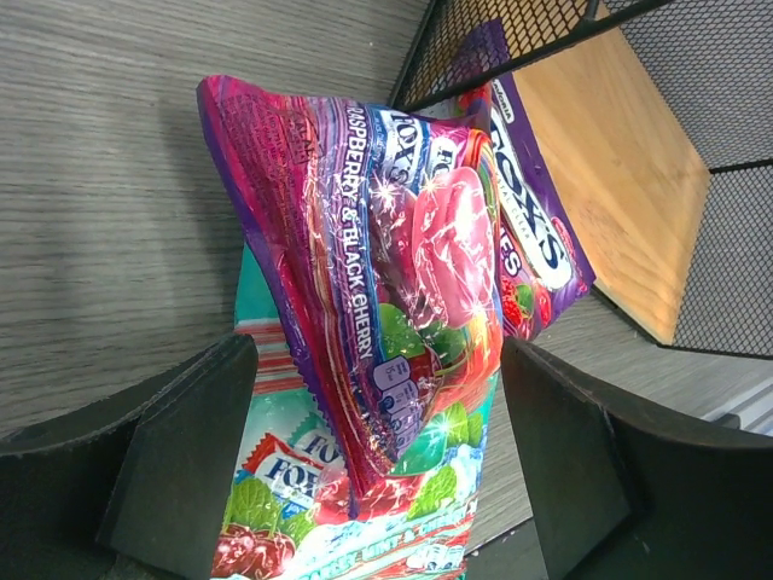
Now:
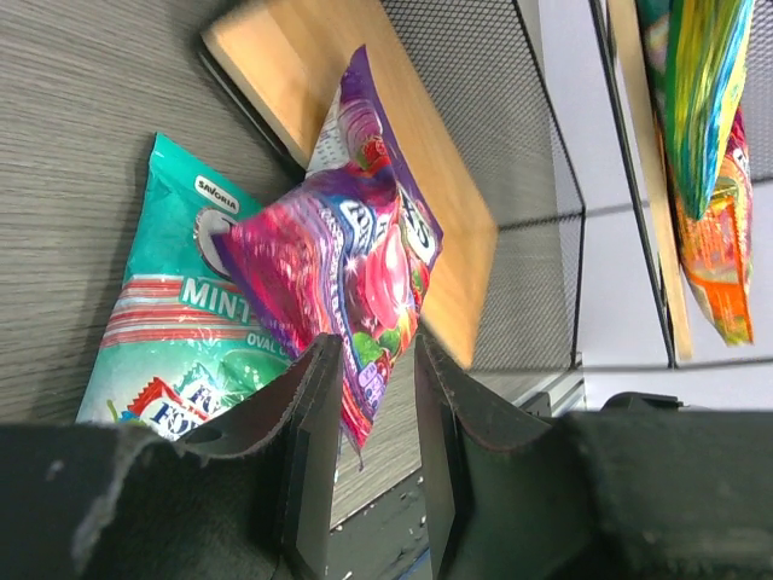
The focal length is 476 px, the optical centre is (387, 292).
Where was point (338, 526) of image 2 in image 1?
[474, 551]
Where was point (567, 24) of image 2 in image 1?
out of view
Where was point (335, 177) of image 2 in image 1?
moved
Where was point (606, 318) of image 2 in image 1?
out of view
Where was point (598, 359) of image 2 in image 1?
out of view
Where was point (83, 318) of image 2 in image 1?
hidden
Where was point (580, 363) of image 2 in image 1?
out of view
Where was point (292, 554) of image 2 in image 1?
on the gripper
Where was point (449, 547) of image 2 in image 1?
on the gripper
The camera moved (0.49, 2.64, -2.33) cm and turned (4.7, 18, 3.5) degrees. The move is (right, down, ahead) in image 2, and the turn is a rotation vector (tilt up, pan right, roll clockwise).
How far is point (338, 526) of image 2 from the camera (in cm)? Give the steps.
Same point in image 1: (474, 551)
Lens distortion: small
Without the rotation = (474, 551) rotated by (-4.7, -18, -3.5) degrees = (341, 599)
Parallax in y = 599 - 526 = 73 px
Pixels from centre = 599 - 292 = 307 px
Depth = (focal length * move down - pixels from centre * move ahead) / parallax = (476 * 2.64 - 307 * (-2.33)) / 73 = (1256.64 - (-715.31)) / 73 = 1971.95 / 73 = 27.0 cm
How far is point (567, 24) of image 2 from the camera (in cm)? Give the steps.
Same point in image 1: out of view, so can't triangulate
Depth ~ 71.9 cm
